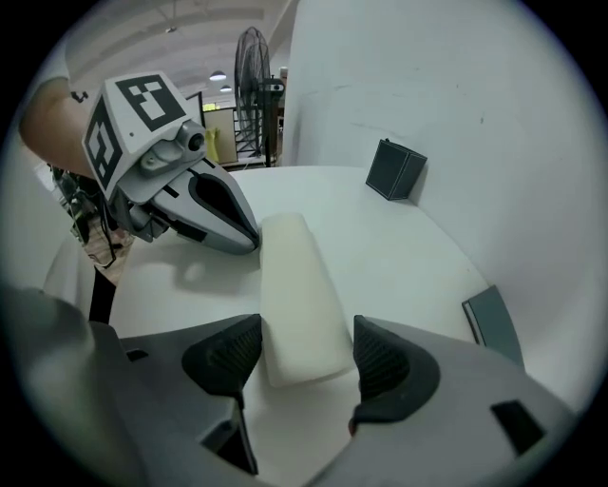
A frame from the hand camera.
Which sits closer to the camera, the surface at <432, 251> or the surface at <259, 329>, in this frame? The surface at <259, 329>.
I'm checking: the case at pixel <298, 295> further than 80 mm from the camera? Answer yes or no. Yes.
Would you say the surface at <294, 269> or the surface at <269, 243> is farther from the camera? The surface at <269, 243>.
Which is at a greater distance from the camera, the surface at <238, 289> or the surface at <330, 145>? The surface at <330, 145>.
